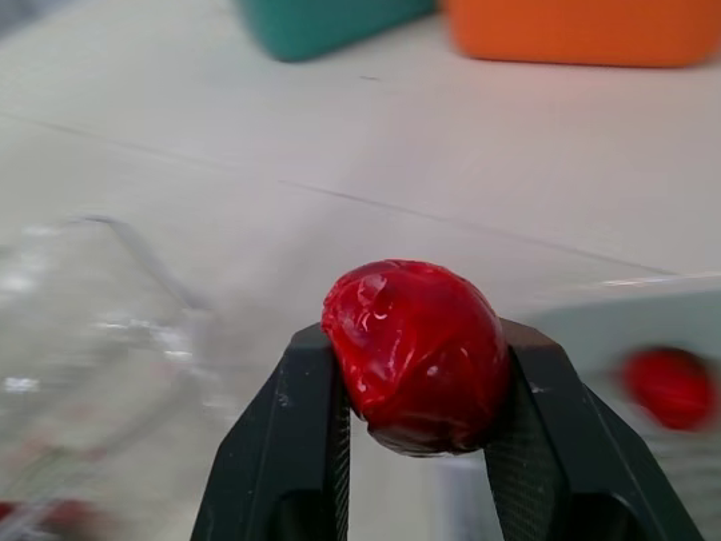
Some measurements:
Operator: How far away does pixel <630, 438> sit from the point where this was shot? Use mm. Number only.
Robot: 63
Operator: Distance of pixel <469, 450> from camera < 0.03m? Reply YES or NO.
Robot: NO
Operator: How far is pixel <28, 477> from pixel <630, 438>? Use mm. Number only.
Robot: 289
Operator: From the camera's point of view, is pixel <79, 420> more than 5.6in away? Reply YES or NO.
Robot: YES
